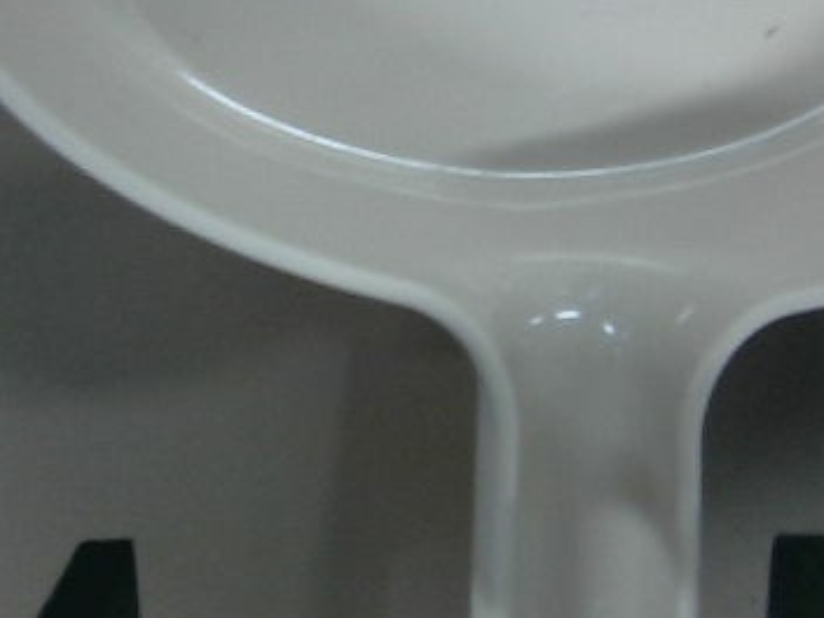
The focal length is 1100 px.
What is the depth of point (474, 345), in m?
0.171
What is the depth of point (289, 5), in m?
0.202
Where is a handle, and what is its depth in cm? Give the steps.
Position in the image: (598, 354)
Opposite edges: (476, 558), (696, 561)
Size in the image = √((696 - 476)² + (561 - 558)²) = 220 px
Real size ≈ 3.3 cm
Depth = focal length × real size / size in the image = 1100 × 3.3 / 220 = 16.5 cm
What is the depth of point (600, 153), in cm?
21.3
